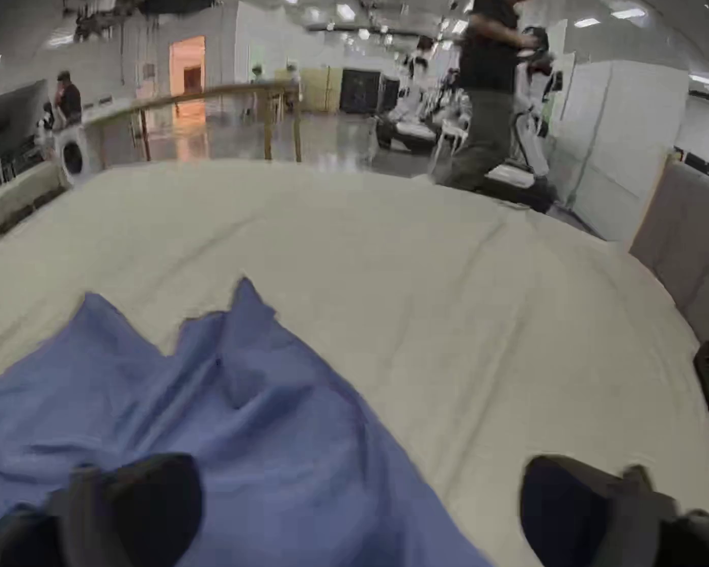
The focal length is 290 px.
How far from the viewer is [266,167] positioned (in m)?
0.74

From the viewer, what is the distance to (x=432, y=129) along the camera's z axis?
10.206 ft

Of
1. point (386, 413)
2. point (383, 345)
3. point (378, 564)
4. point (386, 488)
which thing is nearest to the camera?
point (378, 564)

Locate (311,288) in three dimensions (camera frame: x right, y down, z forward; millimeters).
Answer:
(-48, 5, 322)

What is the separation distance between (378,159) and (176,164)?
248.2 cm

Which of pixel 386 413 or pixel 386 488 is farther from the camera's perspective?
pixel 386 413

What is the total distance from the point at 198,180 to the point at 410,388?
0.72 meters

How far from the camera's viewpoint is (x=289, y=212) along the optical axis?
19.36 inches

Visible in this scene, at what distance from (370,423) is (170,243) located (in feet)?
1.29

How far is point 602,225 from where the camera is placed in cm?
190.0

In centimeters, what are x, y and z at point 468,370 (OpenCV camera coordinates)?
(10.6, 7.8, 24.5)

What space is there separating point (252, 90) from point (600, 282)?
1.73 m

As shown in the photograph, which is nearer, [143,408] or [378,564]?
[378,564]

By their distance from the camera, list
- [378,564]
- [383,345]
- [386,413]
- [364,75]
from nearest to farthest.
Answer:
[378,564] < [386,413] < [383,345] < [364,75]

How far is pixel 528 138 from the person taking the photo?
171.8cm

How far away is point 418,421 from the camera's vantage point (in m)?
0.20

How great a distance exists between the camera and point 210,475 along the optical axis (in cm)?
14.8

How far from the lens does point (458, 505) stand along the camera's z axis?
0.15 meters

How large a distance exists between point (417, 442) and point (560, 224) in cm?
75.9

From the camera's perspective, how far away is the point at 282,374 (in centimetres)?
20.6

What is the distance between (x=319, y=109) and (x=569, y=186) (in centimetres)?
623.9

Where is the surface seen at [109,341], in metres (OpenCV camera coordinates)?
(-0.248, 0.049, 0.219)
